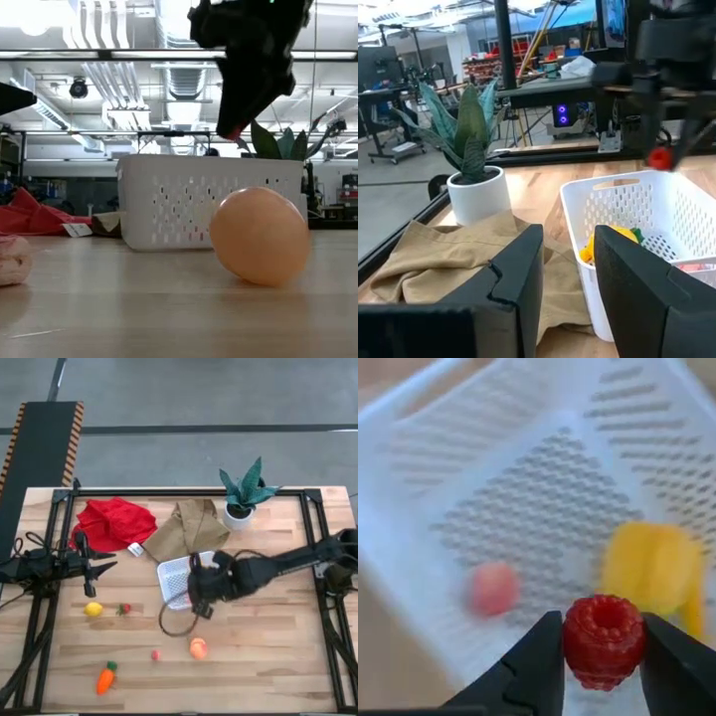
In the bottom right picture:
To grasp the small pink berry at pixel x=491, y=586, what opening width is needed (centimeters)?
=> 2.9
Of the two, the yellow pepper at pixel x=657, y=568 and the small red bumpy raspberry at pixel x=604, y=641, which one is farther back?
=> yellow pepper
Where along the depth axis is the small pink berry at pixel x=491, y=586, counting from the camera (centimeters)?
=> 20.5
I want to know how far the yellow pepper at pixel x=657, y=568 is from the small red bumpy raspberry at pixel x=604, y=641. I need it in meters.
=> 0.101
